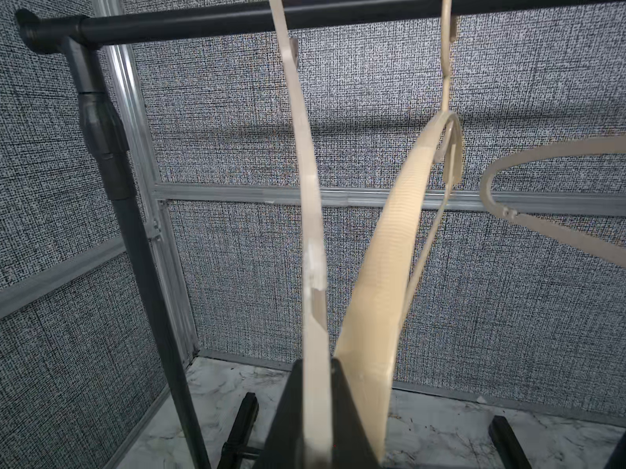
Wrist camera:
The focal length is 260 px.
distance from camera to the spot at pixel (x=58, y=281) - 471 mm
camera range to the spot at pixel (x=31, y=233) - 448 mm
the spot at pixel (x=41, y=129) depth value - 449 mm
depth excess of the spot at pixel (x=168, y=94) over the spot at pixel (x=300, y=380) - 502 mm
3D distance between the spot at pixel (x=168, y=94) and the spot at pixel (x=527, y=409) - 1066 mm
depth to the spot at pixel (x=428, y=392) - 671 mm
